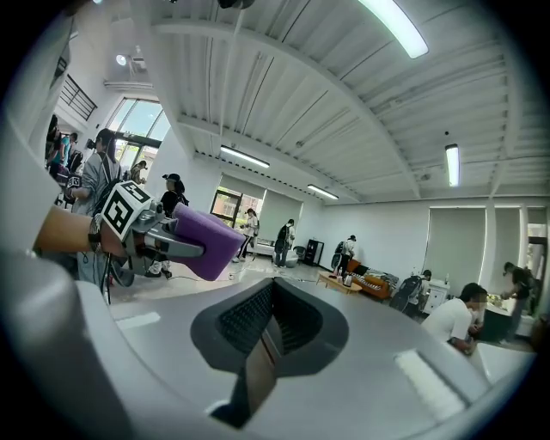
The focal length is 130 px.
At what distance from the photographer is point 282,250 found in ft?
12.670

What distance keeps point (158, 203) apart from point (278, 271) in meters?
3.658

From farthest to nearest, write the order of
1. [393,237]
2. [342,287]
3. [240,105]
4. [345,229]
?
1. [345,229]
2. [393,237]
3. [342,287]
4. [240,105]

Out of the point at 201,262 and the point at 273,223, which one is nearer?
the point at 201,262

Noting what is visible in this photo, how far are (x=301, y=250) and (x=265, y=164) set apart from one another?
3680 mm

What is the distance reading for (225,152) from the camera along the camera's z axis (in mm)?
3486

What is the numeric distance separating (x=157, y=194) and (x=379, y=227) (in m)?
6.877

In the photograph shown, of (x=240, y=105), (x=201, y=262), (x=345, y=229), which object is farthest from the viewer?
(x=345, y=229)

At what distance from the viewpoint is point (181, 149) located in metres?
3.378

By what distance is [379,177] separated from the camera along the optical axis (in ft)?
8.355

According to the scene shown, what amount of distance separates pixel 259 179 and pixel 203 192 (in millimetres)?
2023

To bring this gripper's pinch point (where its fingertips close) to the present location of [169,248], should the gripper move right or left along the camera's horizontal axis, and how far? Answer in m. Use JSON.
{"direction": "left", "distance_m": 0.171}

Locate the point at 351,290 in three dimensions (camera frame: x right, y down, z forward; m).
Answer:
(1.355, 1.370, 1.940)

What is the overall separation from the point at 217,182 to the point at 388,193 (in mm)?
5477

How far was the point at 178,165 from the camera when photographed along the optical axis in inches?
134.19

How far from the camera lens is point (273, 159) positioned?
9.908ft

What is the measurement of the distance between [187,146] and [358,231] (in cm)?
593.1

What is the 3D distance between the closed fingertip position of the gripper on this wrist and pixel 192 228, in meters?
0.165

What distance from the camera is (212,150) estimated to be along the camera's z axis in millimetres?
3496

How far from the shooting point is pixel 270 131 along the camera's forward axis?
2.253 meters

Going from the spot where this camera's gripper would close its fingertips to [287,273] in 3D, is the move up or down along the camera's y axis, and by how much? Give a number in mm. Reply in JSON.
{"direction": "down", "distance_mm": 1657}

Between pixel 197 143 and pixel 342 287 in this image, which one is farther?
pixel 197 143

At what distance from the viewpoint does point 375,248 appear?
3270mm

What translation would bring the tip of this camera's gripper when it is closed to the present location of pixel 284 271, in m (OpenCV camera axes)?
(0.280, 1.636, 3.461)

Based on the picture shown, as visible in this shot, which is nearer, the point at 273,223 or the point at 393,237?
the point at 393,237

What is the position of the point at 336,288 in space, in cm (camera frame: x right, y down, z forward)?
(116.4, 142.6, 214.8)

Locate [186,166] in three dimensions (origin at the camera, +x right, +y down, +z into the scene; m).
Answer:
(-2.948, -1.566, 3.658)
